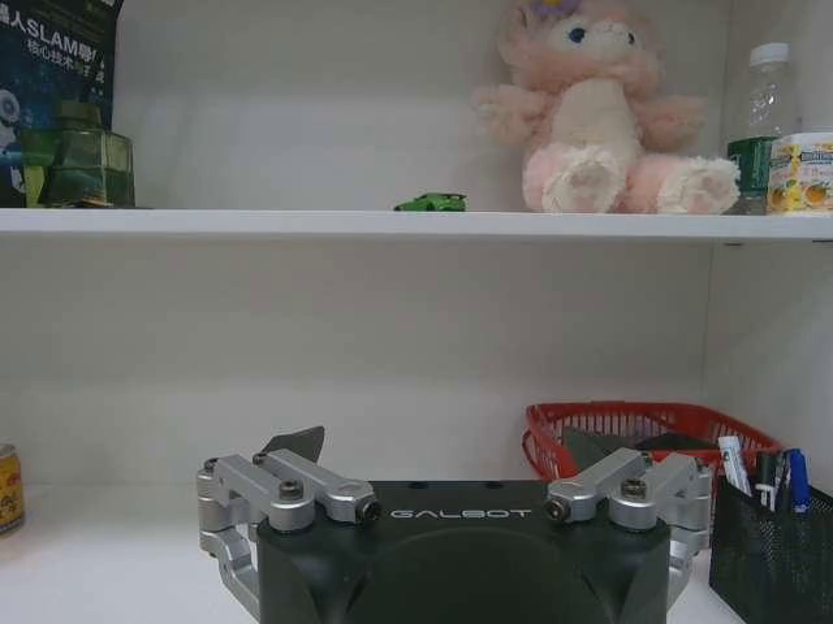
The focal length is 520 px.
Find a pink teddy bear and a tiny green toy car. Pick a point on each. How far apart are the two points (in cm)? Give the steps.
Pink teddy bear: at (601, 109), depth ≈ 53.5 cm
Tiny green toy car: at (430, 200), depth ≈ 48.9 cm
Offset across the image ≈ 21.0 cm
Depth offset = 53.5 - 48.9 = 4.6 cm
Straight-line distance = √(offset across the image² + depth offset²) = √(21.0² + 4.6²) = 21.5 cm
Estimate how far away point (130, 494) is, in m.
0.666
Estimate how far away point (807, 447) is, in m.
0.512
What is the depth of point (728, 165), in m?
0.462
